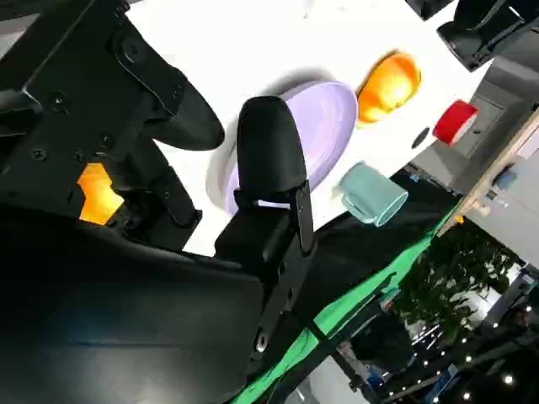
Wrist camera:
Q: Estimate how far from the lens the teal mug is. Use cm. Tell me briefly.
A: Maybe 54.7 centimetres.
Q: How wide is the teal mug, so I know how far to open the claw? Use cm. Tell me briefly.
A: Close to 11.6 centimetres.
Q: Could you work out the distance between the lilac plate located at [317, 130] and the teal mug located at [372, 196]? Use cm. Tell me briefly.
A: Approximately 20.5 centimetres.
